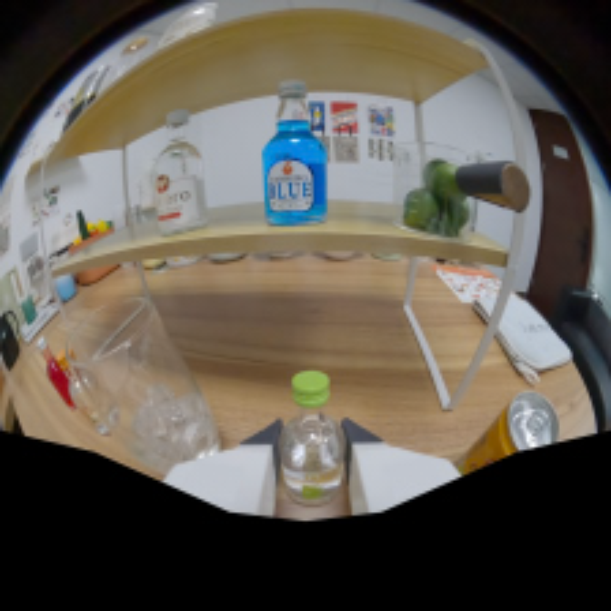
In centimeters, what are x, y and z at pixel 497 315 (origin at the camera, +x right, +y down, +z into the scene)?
(13.4, 0.5, 12.6)

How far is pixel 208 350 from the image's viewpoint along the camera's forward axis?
28.1cm

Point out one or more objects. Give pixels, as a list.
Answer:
- small green-capped bottle [312,443]
- ribbed glass [154,396]

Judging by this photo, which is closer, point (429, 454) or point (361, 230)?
point (361, 230)

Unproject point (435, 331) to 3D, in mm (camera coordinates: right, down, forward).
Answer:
(183, 34, 301)

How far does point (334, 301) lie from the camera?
0.381 meters

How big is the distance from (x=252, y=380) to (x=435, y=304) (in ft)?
1.038

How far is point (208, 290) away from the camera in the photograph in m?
0.433

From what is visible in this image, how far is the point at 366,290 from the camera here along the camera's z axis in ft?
1.352

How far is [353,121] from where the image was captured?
55.44 inches

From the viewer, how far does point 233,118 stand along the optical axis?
1450 mm

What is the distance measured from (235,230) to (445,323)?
1.048ft

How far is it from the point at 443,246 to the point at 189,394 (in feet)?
0.532

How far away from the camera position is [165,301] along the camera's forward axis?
15.79 inches

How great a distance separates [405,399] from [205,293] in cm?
37.6

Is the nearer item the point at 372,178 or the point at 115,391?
the point at 115,391

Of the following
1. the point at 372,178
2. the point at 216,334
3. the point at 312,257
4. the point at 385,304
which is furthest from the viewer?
the point at 372,178

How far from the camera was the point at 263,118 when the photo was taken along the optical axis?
145.0 centimetres
